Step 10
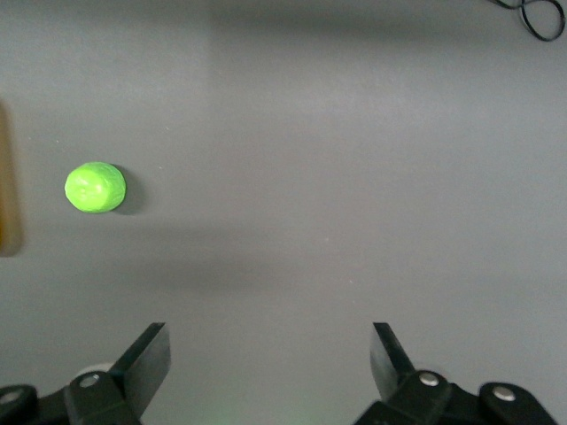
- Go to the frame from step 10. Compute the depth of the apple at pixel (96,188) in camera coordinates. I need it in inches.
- 19.0 inches
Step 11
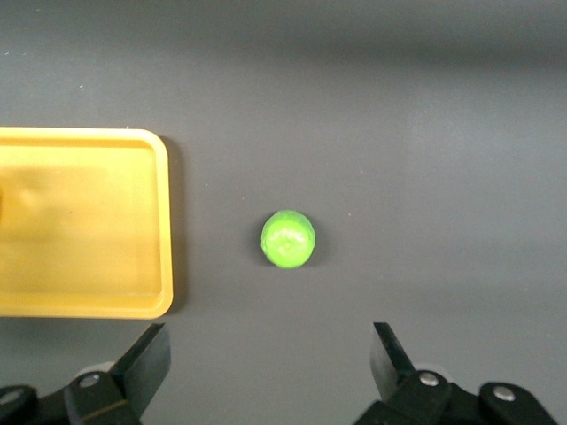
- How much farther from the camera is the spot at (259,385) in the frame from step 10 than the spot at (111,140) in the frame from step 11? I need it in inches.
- 7.1 inches
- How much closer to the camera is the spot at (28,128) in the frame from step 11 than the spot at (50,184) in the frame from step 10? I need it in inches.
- 3.9 inches
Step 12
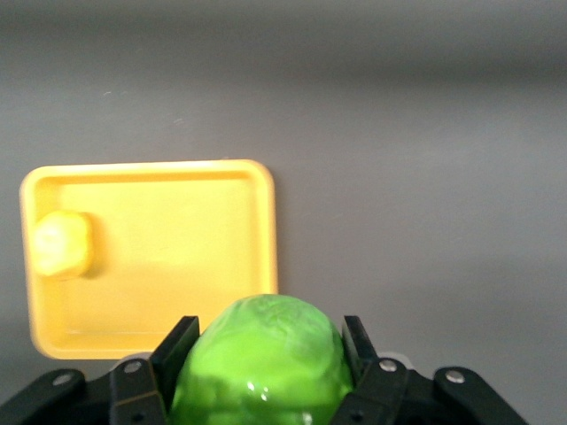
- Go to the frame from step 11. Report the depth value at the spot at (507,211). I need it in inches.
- 19.5 inches
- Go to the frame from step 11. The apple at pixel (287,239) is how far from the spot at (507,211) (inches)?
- 12.9 inches
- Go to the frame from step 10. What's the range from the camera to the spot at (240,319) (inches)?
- 23.7 inches
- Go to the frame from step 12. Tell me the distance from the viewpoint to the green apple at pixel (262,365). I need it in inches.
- 4.8 inches
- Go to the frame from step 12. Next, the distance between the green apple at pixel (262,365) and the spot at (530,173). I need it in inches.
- 19.1 inches
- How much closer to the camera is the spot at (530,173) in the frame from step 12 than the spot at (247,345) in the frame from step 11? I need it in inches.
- 2.8 inches
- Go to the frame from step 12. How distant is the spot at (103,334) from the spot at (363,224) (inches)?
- 15.6 inches
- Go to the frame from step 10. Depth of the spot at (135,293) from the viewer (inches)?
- 23.2 inches
